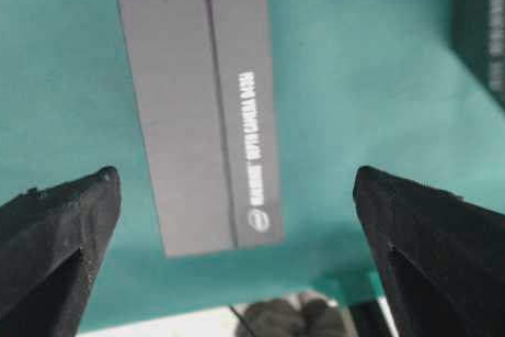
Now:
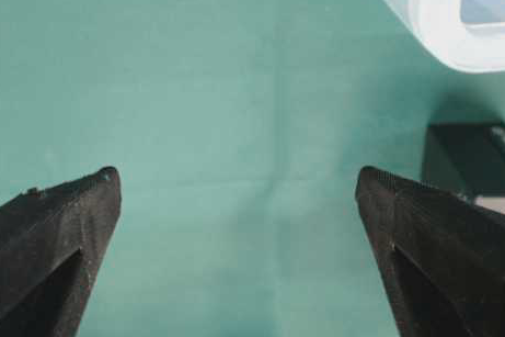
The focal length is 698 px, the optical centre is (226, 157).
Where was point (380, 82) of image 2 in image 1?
out of view
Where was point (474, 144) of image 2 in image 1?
out of view
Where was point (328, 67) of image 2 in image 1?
out of view
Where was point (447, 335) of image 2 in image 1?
on the gripper
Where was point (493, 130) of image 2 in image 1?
out of view
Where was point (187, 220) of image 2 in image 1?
out of view
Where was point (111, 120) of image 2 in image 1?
out of view
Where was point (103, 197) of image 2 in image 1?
on the gripper
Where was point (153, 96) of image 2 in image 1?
out of view
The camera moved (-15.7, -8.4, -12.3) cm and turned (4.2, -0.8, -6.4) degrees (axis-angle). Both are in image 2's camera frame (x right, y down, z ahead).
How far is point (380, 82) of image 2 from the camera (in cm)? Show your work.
Same point in image 1: out of view, so can't triangulate
Depth ≈ 41.7 cm
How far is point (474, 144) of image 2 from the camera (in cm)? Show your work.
Same point in image 1: out of view, so can't triangulate
Depth ≈ 40.9 cm
